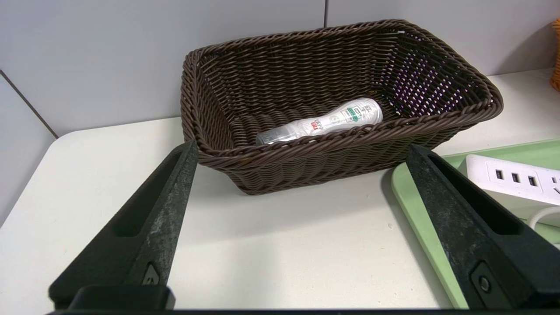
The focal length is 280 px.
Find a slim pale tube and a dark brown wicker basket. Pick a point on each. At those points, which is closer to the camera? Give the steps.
Slim pale tube: at (321, 124), depth ≈ 31.6 cm
Dark brown wicker basket: at (332, 162), depth ≈ 28.5 cm
Comparison: 28.5 < 31.6
Closer: dark brown wicker basket
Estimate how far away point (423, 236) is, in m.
0.27
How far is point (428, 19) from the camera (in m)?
0.38
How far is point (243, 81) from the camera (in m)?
0.38
